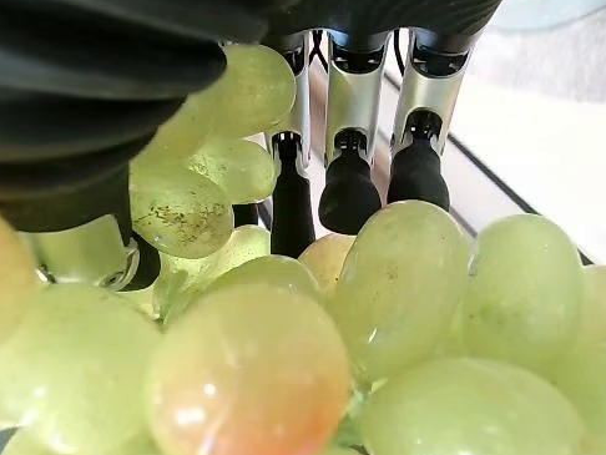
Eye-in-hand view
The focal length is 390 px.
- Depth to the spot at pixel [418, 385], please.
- I'd say 5.9 centimeters.
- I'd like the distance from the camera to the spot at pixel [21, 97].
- Approximately 4.0 centimeters.
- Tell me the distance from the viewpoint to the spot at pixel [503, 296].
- Maybe 6.9 centimeters.
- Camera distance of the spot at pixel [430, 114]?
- 14.5 centimeters, roughly.
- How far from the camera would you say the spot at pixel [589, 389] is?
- Close to 6.2 centimeters.
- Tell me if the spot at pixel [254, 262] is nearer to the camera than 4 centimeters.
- no
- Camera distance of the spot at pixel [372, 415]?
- Approximately 6.1 centimeters.
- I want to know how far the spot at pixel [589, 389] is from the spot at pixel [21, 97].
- The distance is about 8.5 centimeters.
